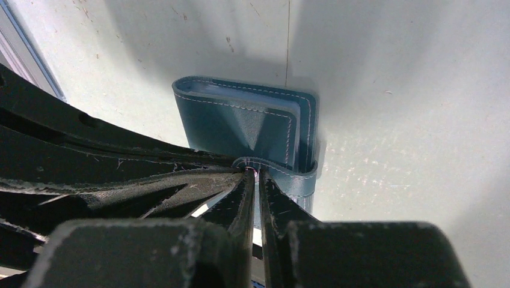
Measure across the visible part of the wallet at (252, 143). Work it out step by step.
True span: about 7.6 cm
Edge pixels: (185, 134), (314, 152)
Span in the image = sqrt((314 - 185)^2 + (152 - 134)^2) = 130 px
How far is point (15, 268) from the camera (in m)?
0.083
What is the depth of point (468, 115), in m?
0.099
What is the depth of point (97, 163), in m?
0.098
